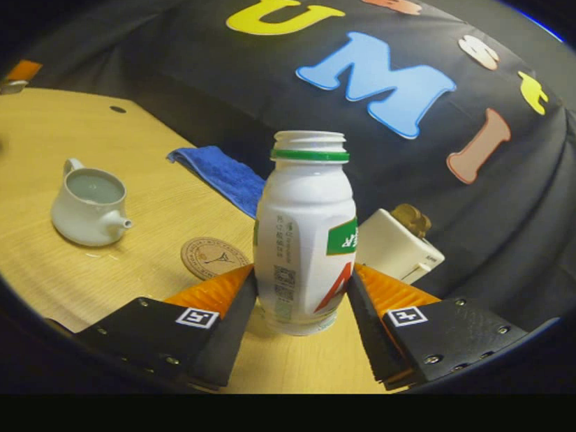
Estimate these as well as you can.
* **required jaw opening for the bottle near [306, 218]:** 5.3cm
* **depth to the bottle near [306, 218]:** 10.1cm
